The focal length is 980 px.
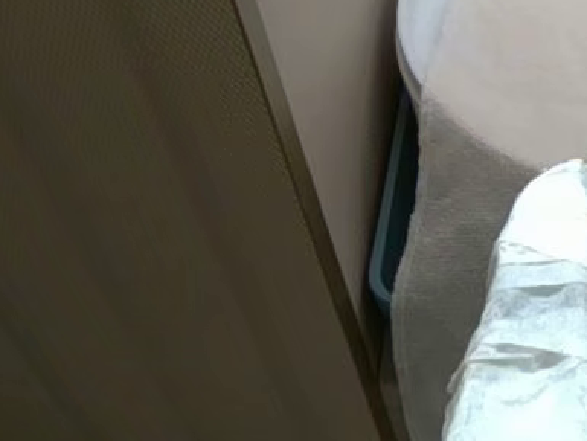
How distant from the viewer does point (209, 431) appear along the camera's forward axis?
1.350 feet

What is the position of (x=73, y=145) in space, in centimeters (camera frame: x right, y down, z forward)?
(-6.2, -2.2, 30.8)

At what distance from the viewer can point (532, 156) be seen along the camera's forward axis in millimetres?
341

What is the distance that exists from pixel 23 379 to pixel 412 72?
0.624 ft

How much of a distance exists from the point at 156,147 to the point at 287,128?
0.039 m

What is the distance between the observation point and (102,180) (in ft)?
1.040

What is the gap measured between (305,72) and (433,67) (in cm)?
8.9

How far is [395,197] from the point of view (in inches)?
15.55

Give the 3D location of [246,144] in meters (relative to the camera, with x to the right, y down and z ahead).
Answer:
(-0.012, -0.022, 0.295)

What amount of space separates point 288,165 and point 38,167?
7.6cm

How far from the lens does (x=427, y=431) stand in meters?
0.405

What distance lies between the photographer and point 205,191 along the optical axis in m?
0.312

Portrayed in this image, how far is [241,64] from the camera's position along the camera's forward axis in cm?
27.4

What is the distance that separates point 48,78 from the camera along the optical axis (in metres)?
0.292

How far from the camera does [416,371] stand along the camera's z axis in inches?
14.88

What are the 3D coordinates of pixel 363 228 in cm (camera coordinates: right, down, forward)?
(2.7, 0.3, 37.5)
